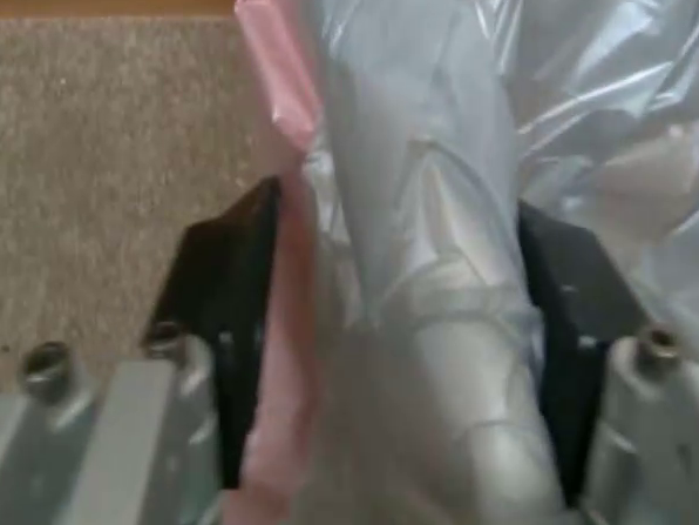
<question>For this image, is the point at [142, 0] less than 150 mm away from the camera? Yes or no?</question>
<answer>No.</answer>
<question>For this image, is the point at [110, 199] less than 500 mm away from the camera? Yes or no?</question>
<answer>Yes.</answer>
<question>For this image, is the point at [168, 9] less than 200 mm away from the camera? Yes or no?</question>
<answer>No.</answer>
<question>For this image, is the point at [63, 316] less than 100 mm away from the camera? Yes or no?</question>
<answer>No.</answer>
<question>For this image, is the point at [76, 74] less than 200 mm away from the camera? Yes or no?</question>
<answer>No.</answer>
<question>For this image, is the point at [119, 31] less than 240 mm away from the camera? Yes or no?</question>
<answer>No.</answer>
